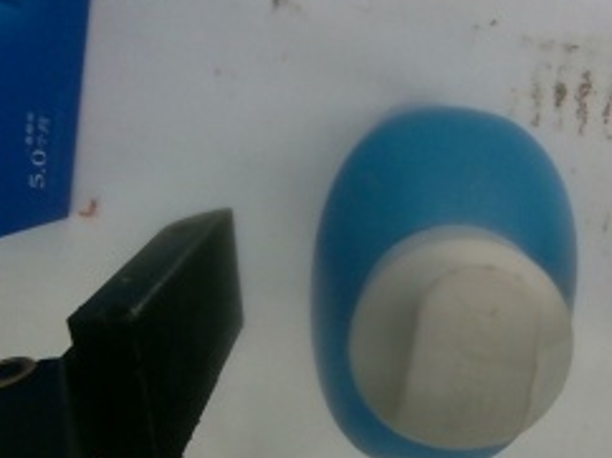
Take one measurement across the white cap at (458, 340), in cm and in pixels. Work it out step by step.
Actual span ≈ 3.0 cm
Edges: (364, 293), (559, 391)
Apparent span = √((559 - 364)² + (391 - 293)²) = 218 px
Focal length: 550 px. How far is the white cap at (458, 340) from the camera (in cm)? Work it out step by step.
Distance from the camera = focal length · actual span / apparent span = 550 · 3.0 / 218 = 7.6 cm
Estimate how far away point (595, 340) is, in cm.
27.5
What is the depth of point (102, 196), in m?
0.264
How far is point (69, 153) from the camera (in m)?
0.256
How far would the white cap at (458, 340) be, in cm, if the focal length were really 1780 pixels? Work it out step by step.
Distance from the camera = focal length · actual span / apparent span = 1780 · 3.0 / 218 = 24.5 cm
